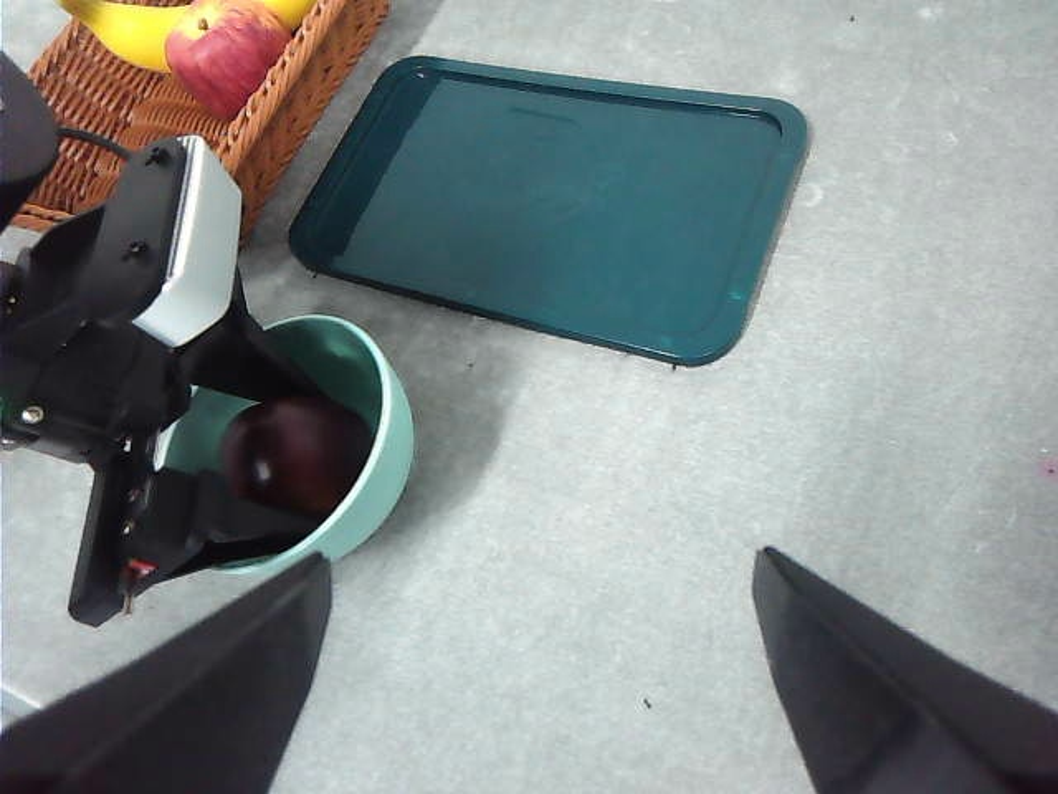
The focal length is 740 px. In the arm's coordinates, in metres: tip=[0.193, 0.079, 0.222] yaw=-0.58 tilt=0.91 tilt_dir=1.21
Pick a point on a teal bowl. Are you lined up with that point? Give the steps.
Teal bowl: at (336, 354)
Going straight down, the gripper lands at: (676, 715)
Gap right in the image ≈ -0.136 m
Gap up in the image ≈ 0.148 m
Image right, in the arm's axes = (cos(yaw), sin(yaw)) = (cos(-0.58), sin(-0.58)) = (0.836, -0.548)
Image up, in the arm's axes = (-sin(yaw), cos(yaw)) = (0.548, 0.836)
Move = gap right * image right + gap up * image up = -0.136 * (0.836, -0.548) + 0.148 * (0.548, 0.836) = (-0.033, 0.198) m
Target = tip + move = (0.193, 0.079) + (-0.033, 0.198) = (0.160, 0.277) m
Distance to move = sqrt((-0.033)^2 + 0.198^2) = 0.201 m
Lined up (within 0.02 m)? 0.201 >= 0.02, so no
